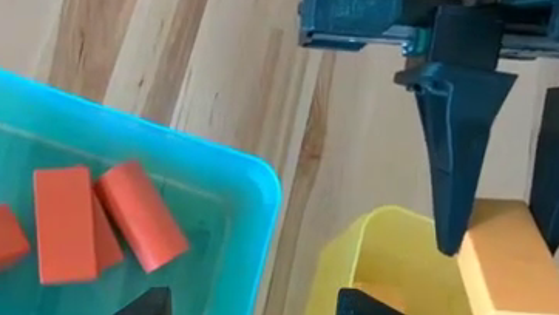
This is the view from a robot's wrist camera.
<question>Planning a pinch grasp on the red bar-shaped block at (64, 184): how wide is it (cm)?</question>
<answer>approx. 2.9 cm</answer>
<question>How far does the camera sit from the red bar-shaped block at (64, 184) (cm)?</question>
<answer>approx. 27.2 cm</answer>
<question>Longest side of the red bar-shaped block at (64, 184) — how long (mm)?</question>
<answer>approx. 62 mm</answer>
